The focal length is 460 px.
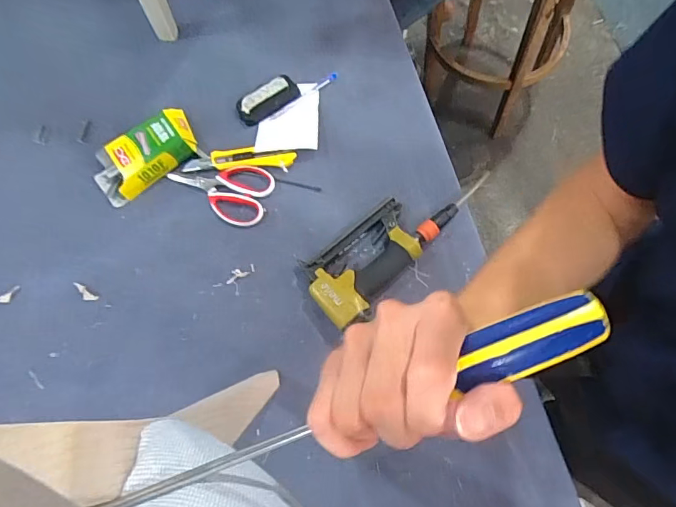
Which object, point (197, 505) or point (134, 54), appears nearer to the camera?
point (197, 505)

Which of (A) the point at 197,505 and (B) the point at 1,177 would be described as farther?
(B) the point at 1,177

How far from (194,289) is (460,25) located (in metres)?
1.569

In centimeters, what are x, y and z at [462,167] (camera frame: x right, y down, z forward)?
(44.3, -30.6, 161.0)

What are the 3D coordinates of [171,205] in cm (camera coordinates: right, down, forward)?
(-26.8, -7.8, 78.7)

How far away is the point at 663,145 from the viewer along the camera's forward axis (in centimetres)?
27.2

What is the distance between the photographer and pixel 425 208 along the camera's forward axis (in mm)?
746

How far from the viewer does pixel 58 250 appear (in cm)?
79.1

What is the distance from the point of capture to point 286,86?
0.810 m

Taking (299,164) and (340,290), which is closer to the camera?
(340,290)

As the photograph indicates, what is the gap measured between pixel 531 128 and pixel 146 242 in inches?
55.10

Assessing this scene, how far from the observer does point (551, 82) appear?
5.402ft

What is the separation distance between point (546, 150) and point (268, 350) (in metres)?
1.326

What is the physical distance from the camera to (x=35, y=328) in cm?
75.6

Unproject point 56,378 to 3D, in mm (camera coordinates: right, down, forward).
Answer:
(-407, 182, 721)

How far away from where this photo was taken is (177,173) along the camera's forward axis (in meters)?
0.803

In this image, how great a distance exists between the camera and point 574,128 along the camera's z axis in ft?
5.213

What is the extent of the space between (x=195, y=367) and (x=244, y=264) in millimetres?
167

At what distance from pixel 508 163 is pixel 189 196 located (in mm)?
1188

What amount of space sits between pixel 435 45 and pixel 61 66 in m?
1.030

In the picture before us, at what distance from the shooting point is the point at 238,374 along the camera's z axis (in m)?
0.701

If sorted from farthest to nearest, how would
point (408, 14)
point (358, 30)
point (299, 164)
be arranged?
point (408, 14)
point (358, 30)
point (299, 164)

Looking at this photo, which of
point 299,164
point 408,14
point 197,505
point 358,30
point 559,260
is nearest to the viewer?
point 197,505
